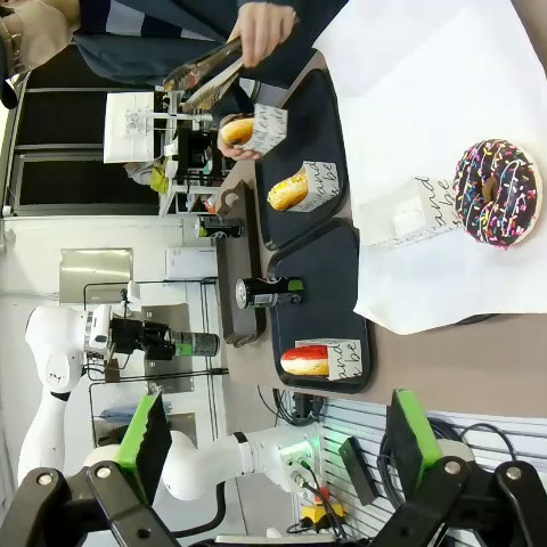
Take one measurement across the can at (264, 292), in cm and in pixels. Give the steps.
True span: about 10.9 cm
Edge pixels: (236, 293), (302, 291)
Span in pixels = sqrt((302 - 236)^2 + (293 - 291)^2) = 66 px
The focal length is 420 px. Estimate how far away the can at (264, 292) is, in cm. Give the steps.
Distance = focal length * true span / span in pixels = 420 * 10.9 / 66 = 69.4 cm
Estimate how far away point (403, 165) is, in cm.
41.9
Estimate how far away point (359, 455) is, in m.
0.77
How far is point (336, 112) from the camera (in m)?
0.56
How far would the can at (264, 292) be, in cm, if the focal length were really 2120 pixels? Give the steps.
Distance = focal length * true span / span in pixels = 2120 * 10.9 / 66 = 350.1 cm
